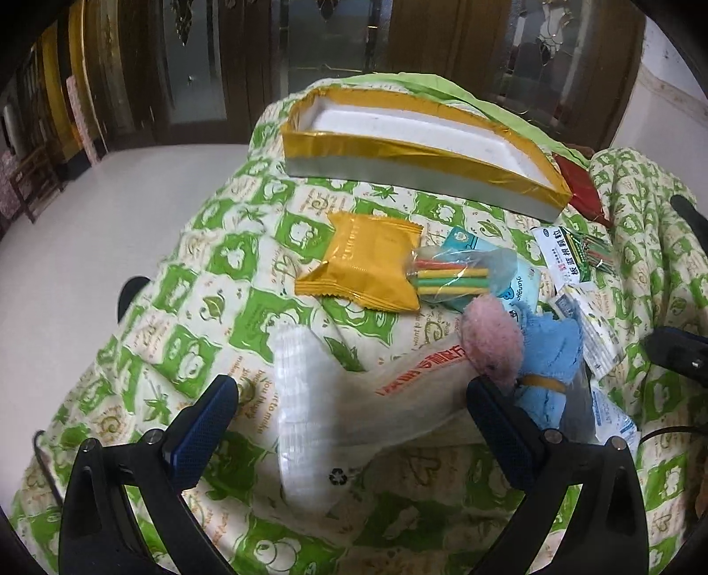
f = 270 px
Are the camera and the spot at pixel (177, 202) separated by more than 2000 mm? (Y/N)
N
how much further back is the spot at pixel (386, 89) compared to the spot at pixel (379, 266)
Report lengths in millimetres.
~185 mm
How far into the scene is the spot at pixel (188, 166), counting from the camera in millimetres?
~1092 mm
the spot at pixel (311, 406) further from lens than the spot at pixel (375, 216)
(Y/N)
N
